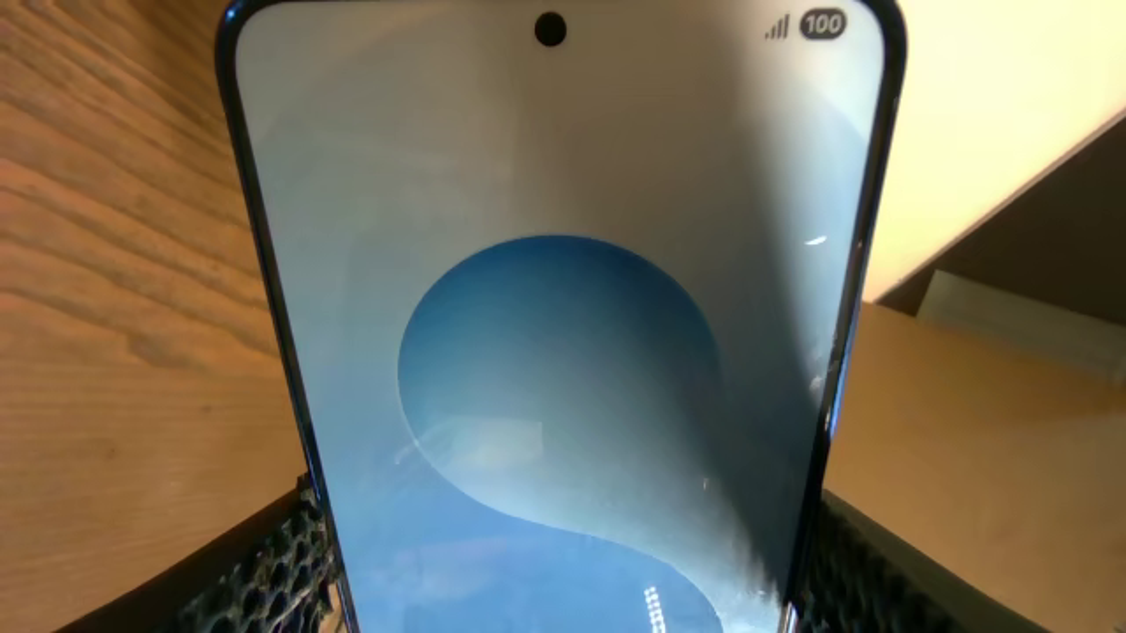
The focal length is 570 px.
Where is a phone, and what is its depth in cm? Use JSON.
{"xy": [560, 181], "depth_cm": 6.8}
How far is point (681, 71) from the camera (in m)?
0.062
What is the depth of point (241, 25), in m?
0.063
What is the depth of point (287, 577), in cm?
8.0
